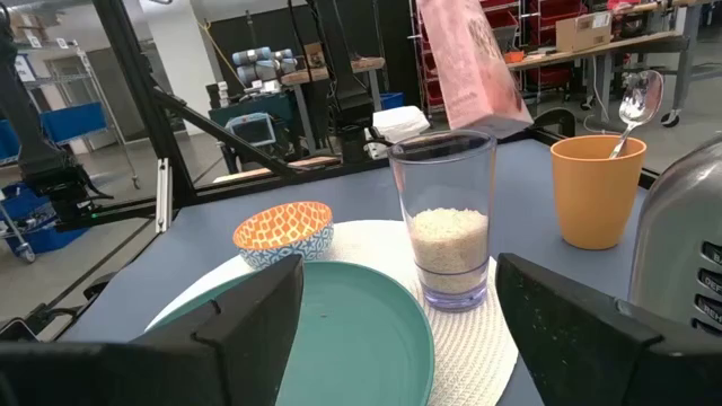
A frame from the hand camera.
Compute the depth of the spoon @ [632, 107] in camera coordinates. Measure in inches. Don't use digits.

fourteen inches

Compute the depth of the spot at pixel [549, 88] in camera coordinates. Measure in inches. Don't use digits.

one hundred forty-six inches

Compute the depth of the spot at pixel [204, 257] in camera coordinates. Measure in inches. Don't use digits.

twenty inches

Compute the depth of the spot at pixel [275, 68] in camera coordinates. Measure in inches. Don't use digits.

one hundred six inches

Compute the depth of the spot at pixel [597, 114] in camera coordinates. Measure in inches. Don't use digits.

one hundred thirty-four inches

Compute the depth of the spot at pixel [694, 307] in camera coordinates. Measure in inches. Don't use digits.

five inches

